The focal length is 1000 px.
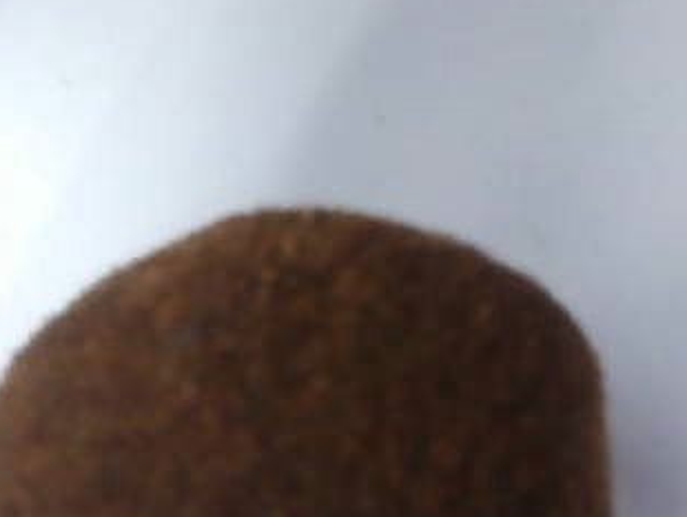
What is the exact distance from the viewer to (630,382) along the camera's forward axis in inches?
8.18

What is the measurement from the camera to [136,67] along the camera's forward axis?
0.243m

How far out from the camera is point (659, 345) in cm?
20.7

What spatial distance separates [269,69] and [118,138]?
40mm

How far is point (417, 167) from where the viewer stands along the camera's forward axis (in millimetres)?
223

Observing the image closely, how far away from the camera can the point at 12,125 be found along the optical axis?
9.87 inches

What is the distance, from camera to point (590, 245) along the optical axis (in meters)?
0.211

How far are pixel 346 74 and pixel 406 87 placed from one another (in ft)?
0.048

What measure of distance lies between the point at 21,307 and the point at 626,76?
15.0 cm

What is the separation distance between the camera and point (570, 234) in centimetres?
21.3

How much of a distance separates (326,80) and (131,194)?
0.053 m

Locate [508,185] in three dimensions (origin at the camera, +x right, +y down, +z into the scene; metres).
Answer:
(0.036, -0.016, 0.217)

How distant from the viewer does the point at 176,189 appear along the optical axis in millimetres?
238

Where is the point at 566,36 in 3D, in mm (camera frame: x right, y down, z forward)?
(49, -48, 216)

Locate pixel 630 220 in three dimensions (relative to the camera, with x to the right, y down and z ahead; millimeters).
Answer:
(61, -8, 210)

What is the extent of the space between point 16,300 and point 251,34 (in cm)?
8.4

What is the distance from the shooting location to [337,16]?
23.0 centimetres
